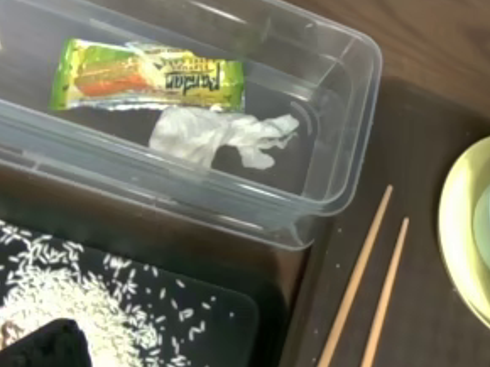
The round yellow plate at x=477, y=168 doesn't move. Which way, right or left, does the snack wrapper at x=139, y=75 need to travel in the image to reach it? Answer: right
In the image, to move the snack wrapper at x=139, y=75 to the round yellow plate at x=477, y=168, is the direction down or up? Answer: down
